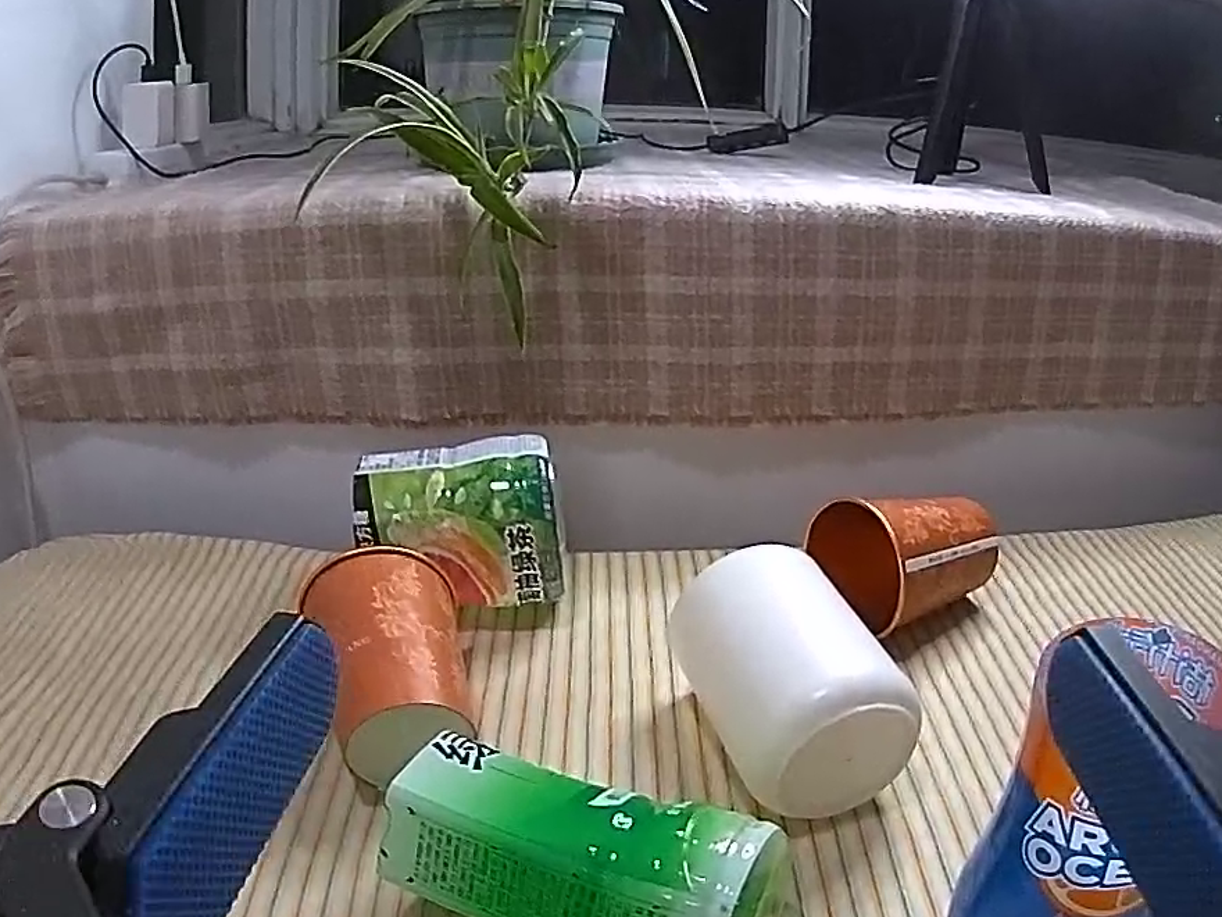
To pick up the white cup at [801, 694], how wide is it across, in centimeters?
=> It's about 6.7 centimeters across.
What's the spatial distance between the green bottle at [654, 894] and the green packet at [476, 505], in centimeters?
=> Just about 21.2 centimeters.
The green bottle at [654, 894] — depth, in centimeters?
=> Somewhere near 19.5 centimeters.
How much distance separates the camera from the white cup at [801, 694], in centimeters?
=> Its depth is about 27.1 centimeters.
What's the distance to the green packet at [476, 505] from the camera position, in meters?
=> That's 0.372 meters.
